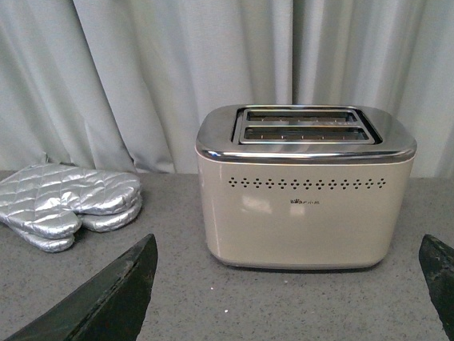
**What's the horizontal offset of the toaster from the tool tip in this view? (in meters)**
0.043 metres right

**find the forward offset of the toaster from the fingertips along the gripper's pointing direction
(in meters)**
0.210 metres

